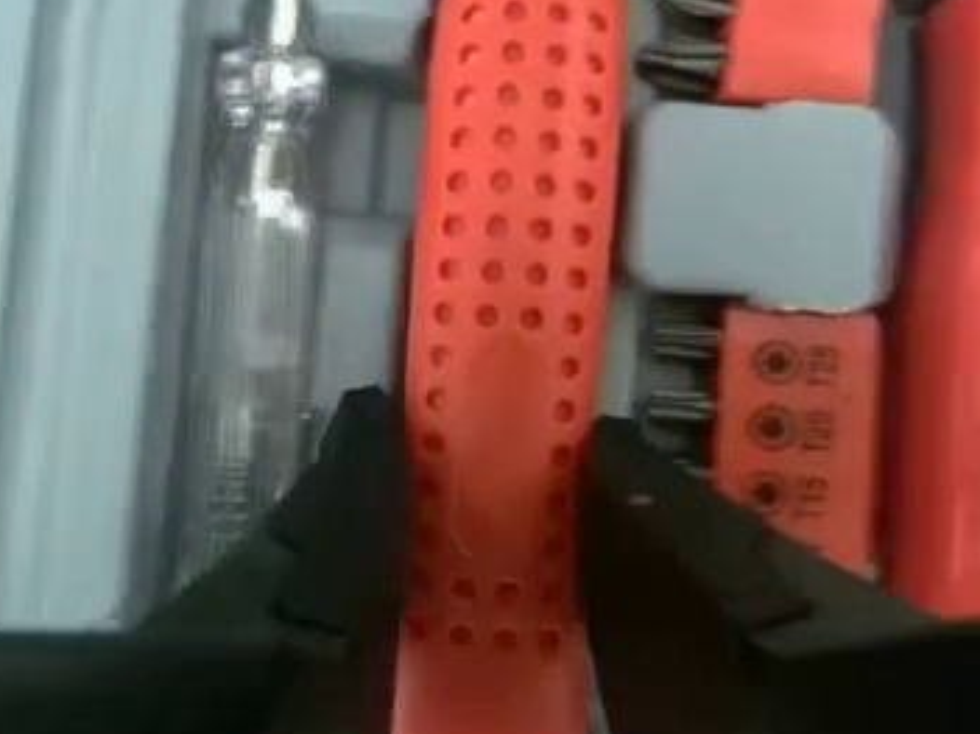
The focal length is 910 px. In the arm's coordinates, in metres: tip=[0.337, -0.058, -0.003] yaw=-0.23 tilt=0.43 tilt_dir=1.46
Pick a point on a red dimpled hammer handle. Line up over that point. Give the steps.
Red dimpled hammer handle: pixel (503, 269)
Where the gripper would land: (496, 462)
Offset right in the picture ≈ 0.002 m
Offset up in the picture ≈ 0.023 m
Picture right, in the arm's axes = (cos(yaw), sin(yaw)) = (cos(-0.23), sin(-0.23)) = (0.974, -0.228)
Picture up, in the arm's axes = (-sin(yaw), cos(yaw)) = (0.228, 0.974)
Move = offset right * picture right + offset up * picture up = 0.002 * (0.974, -0.228) + 0.023 * (0.228, 0.974) = (0.007, 0.022) m
Goal = tip + move = (0.337, -0.058) + (0.007, 0.022) = (0.344, -0.036) m
Distance to move = sqrt(0.007^2 + 0.022^2) = 0.023 m
Lined up already (within 0.02 m)? 0.023 >= 0.02, so no
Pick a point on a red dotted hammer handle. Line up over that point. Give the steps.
Red dotted hammer handle: pixel (509, 325)
Where the gripper would land: (496, 462)
Offset right in the picture ≈ 0.002 m
Offset up in the picture ≈ 0.016 m
Picture right, in the arm's axes = (cos(yaw), sin(yaw)) = (cos(-0.23), sin(-0.23)) = (0.974, -0.228)
Picture up, in the arm's axes = (-sin(yaw), cos(yaw)) = (0.228, 0.974)
Move = offset right * picture right + offset up * picture up = 0.002 * (0.974, -0.228) + 0.016 * (0.228, 0.974) = (0.006, 0.015) m
Goal = tip + move = (0.337, -0.058) + (0.006, 0.015) = (0.343, -0.043) m
Distance to move = sqrt(0.006^2 + 0.015^2) = 0.016 m
Lined up already (within 0.02 m)? 0.016 < 0.02, so yes
